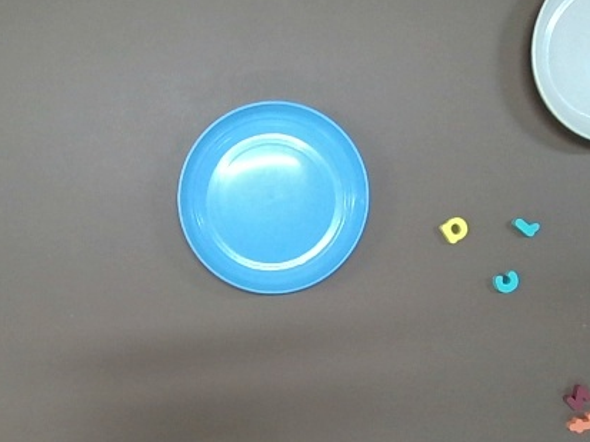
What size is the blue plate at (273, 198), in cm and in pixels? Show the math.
Actual size ≈ 19.6 cm
Edges: (272, 102), (272, 292)
Size in the image = 292 - 102 = 190 px
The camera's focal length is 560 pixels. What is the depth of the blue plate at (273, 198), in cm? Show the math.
Distance = focal length · actual size / size in the image = 560 · 19.6 / 190 = 57.8 cm
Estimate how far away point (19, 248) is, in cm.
59.2
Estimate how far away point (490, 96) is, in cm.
58.3
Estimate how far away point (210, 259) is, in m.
0.58
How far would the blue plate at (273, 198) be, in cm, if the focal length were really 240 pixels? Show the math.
Distance = focal length · actual size / size in the image = 240 · 19.6 / 190 = 24.8 cm
